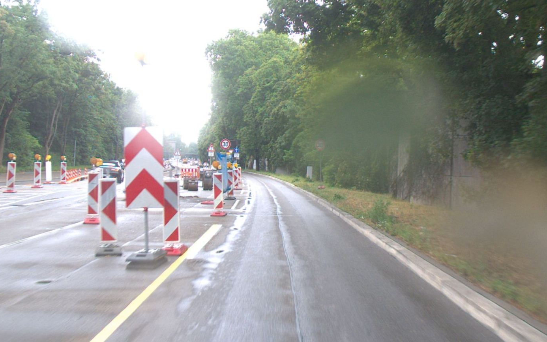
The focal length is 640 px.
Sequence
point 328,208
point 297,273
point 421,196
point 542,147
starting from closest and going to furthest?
point 297,273 < point 542,147 < point 328,208 < point 421,196

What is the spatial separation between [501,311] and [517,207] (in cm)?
1214

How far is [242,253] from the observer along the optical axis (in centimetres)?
1116

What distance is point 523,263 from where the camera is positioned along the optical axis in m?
9.11

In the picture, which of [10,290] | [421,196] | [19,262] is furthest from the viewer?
[421,196]

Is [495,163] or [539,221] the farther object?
[495,163]

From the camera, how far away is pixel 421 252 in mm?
10763

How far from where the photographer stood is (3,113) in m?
57.9

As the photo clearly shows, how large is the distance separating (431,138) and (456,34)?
651 centimetres

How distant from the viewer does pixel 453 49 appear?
1850 cm

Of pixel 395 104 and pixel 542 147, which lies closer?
pixel 542 147

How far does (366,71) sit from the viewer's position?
1158 inches

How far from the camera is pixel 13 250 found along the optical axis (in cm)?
1134

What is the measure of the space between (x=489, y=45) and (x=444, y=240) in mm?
10865

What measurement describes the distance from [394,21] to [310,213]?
638 cm

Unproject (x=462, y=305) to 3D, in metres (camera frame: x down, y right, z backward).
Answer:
(1.49, 2.19, -7.32)

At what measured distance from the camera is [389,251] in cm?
1180

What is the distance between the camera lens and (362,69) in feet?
95.2

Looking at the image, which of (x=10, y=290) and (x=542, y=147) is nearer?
(x=10, y=290)

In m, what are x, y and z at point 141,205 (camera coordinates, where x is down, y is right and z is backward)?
(0.50, -2.03, -9.88)

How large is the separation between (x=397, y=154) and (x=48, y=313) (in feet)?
99.6

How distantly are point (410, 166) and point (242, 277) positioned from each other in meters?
19.2

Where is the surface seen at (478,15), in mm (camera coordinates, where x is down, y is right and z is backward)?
(-3547, 4928, -15048)
